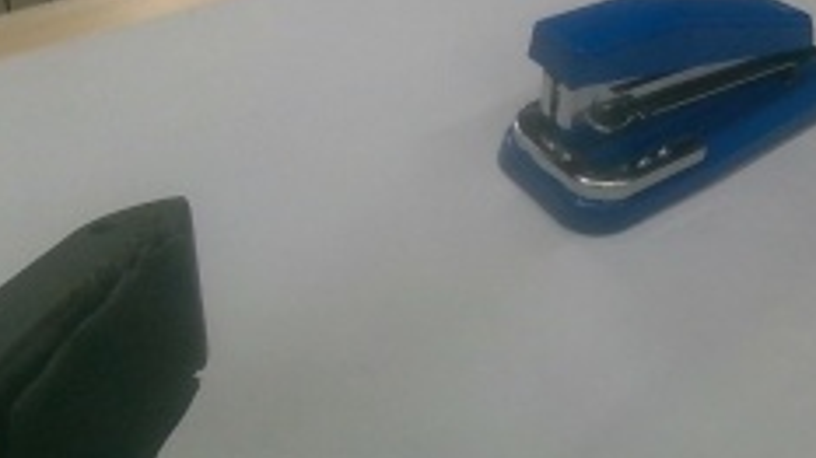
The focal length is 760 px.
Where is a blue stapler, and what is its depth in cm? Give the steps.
Position in the image: (691, 78)
Opposite edges: (504, 170), (787, 8)
Size in the image = sqrt((787 - 504)^2 + (170 - 8)^2) = 326 px
Real size ≈ 11.6 cm
Distance from the camera = focal length * real size / size in the image = 760 * 11.6 / 326 = 27.0 cm
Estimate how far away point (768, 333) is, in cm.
20.7
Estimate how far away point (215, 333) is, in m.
0.212
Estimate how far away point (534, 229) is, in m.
0.241
